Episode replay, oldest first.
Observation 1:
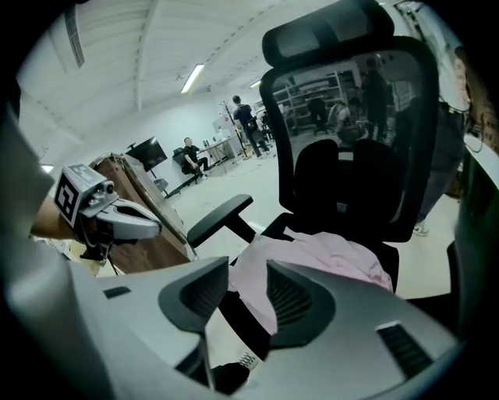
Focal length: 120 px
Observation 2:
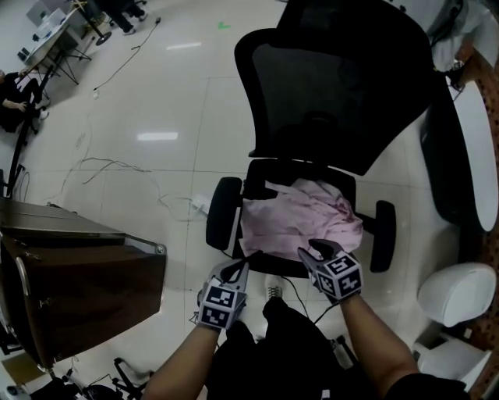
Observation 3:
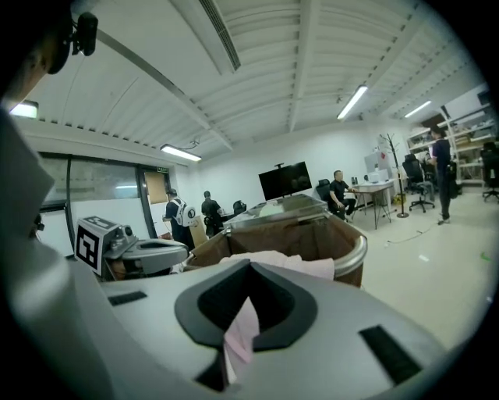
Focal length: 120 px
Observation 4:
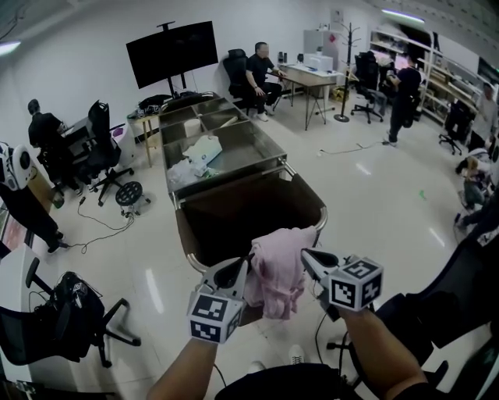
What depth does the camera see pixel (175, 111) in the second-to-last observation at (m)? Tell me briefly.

About 1.53 meters.

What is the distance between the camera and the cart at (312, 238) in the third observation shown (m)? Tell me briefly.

Looks like 0.37 meters.

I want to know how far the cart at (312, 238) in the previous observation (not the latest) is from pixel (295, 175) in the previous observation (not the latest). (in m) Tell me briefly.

Approximately 2.62 meters.

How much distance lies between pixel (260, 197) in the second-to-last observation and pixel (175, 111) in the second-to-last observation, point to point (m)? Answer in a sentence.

They're about 2.79 meters apart.

